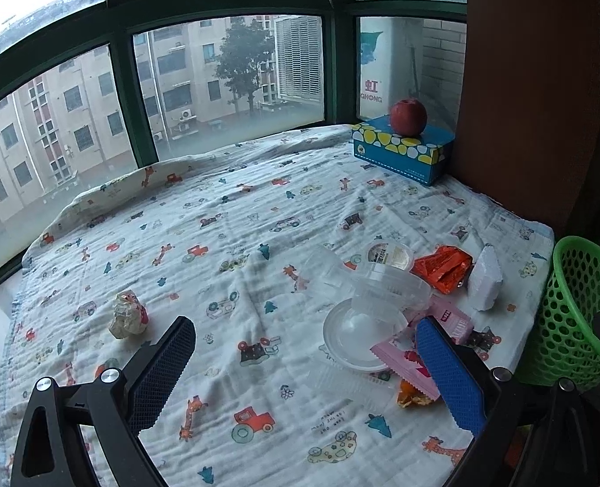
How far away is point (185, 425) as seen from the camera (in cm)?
21.1

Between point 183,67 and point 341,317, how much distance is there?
2.126 feet

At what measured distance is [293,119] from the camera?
2.608 feet

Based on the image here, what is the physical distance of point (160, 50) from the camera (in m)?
0.45

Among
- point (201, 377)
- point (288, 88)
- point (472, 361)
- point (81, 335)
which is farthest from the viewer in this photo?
point (288, 88)

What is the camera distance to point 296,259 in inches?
15.39

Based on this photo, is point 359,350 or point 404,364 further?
point 359,350

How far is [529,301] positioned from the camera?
269 millimetres

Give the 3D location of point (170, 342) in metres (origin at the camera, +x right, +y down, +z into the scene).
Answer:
(-0.046, 0.036, 0.085)

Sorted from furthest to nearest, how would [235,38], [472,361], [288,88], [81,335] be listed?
[288,88] → [235,38] → [81,335] → [472,361]

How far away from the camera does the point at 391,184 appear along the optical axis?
0.54m

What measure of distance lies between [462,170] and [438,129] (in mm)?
136

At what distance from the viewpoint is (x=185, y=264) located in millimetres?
395

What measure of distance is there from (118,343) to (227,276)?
18.4 cm

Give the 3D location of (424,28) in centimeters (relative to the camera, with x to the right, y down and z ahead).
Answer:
(57.3, -99.6, 86.4)

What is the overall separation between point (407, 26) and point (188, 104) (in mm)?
882

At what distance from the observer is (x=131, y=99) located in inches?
17.96

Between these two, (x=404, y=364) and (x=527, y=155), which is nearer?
(x=404, y=364)

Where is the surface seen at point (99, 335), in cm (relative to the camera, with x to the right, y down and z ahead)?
(-28.4, 13.1, 29.2)

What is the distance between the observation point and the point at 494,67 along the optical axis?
32.6 centimetres

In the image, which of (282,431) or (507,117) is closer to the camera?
(282,431)

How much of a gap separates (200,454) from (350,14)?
103.5cm

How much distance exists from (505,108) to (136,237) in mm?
749
